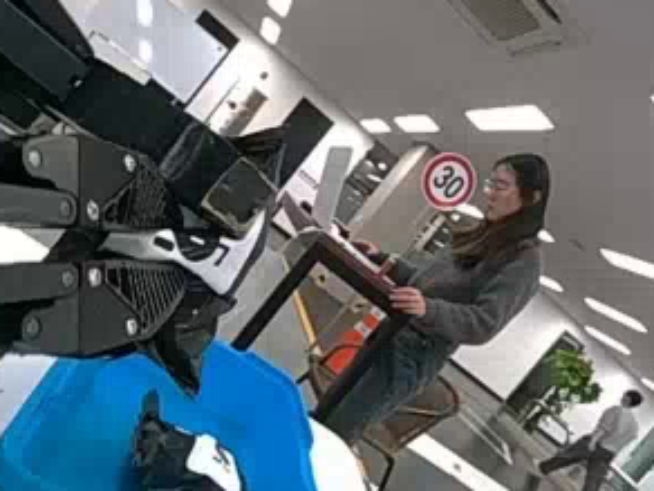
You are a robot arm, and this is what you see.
<question>Which has the larger distance to the camera, point (x=554, y=131) or point (x=393, y=418)?</question>
<answer>point (x=554, y=131)</answer>
<question>By how much does the camera's distance to point (x=576, y=319) exceed its distance to point (x=484, y=12)?</question>
<answer>3.51 m</answer>
<question>Guess how far point (x=626, y=10) is from the lens.</question>
<answer>2.35 m</answer>
<question>How much distance separates the camera from point (x=583, y=90)?</question>
<answer>3.08 m</answer>
<question>What is the depth value of point (x=529, y=119)?</question>
<answer>3.83 m</answer>
